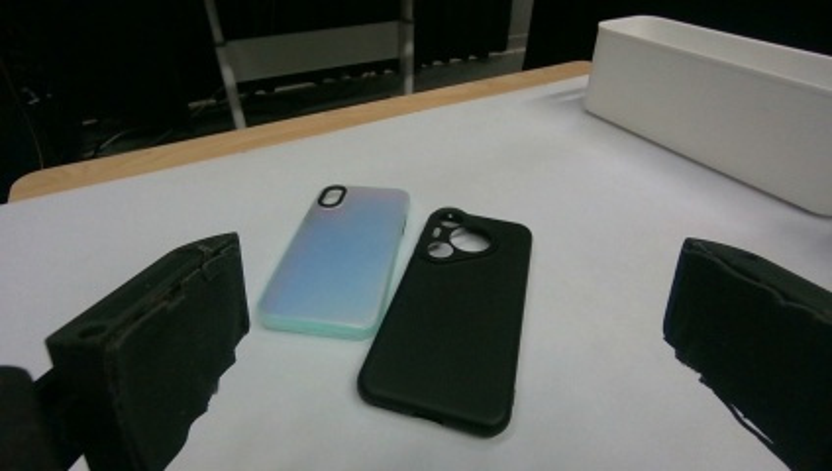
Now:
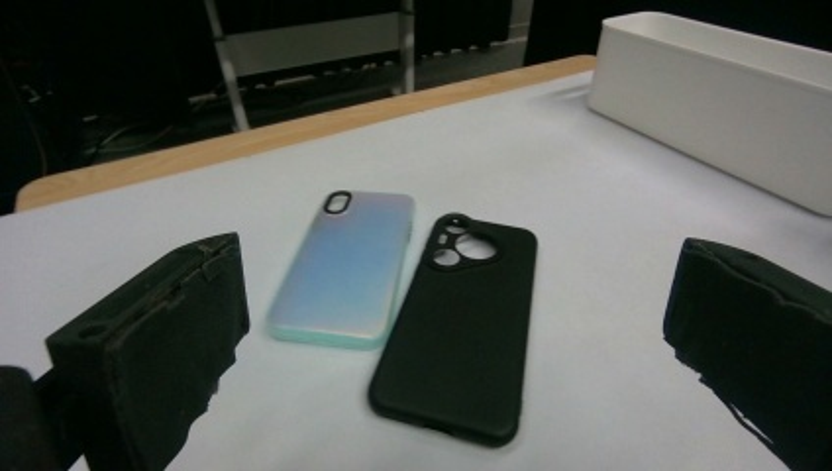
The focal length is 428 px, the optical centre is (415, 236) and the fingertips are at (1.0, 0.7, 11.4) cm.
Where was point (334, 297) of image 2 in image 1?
[326, 287]
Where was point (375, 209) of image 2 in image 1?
[370, 203]
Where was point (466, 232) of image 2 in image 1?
[460, 226]
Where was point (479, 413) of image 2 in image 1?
[470, 401]
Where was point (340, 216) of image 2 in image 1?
[334, 210]
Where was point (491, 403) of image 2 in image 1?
[482, 392]
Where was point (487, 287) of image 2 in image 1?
[480, 279]
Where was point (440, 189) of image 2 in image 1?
[435, 185]
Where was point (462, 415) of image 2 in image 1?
[453, 403]
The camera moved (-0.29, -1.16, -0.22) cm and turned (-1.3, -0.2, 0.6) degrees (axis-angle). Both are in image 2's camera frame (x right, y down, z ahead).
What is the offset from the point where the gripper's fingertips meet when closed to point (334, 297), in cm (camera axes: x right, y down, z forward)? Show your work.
Match in image 1: (326, 287)
Lens distortion: small
Corrected for the turn = (326, 287) rotated by (1.3, 0.2, -0.6) degrees = (328, 278)
Parallax in y = 278 - 297 = -19 px
Pixels from centre = 278 - 236 = 42 px
Depth = (focal length · move down - pixels from centre · move ahead) / parallax = (428 · (-1.16) - 42 · (-0.22)) / (-19) = (-496.48 - (-9.24)) / (-19) = -487.24 / (-19) = 25.6 cm
Right of the camera = (x - centre x) · depth / focal length = (334 - 415) · 25.6 / 428 = -4.8 cm
Down from the camera = (y - centre y) · depth / focal length = (297 - 236) · 25.6 / 428 = 3.6 cm
Offset = (right, down, depth) - fingertips = (-4.8, 3.6, 25.6) - (1.0, 0.7, 11.4) = (-5.8, 2.9, 14.2) cm
If I closed now, would that point be between the fingertips? no
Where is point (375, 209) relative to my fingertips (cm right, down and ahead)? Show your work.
Match in image 1: (370, 203)
Lens distortion: small
Corrected for the turn = (370, 203) rotated by (1.3, 0.2, -0.6) degrees = (371, 194)
Parallax in y = 194 - 209 = -15 px
Pixels from centre = 194 - 236 = -42 px
Depth = (focal length · move down - pixels from centre · move ahead) / parallax = (428 · (-1.16) - (-42) · (-0.22)) / (-15) = (-496.48 - 9.24) / (-15) = -505.72 / (-15) = 33.7 cm
Right of the camera = (x - centre x) · depth / focal length = (375 - 415) · 33.7 / 428 = -3.1 cm
Down from the camera = (y - centre y) · depth / focal length = (209 - 236) · 33.7 / 428 = -2.1 cm
Offset = (right, down, depth) - fingertips = (-3.1, -2.1, 33.7) - (1.0, 0.7, 11.4) = (-4.1, -2.8, 22.3) cm
If I closed now, would that point be between the fingertips? no
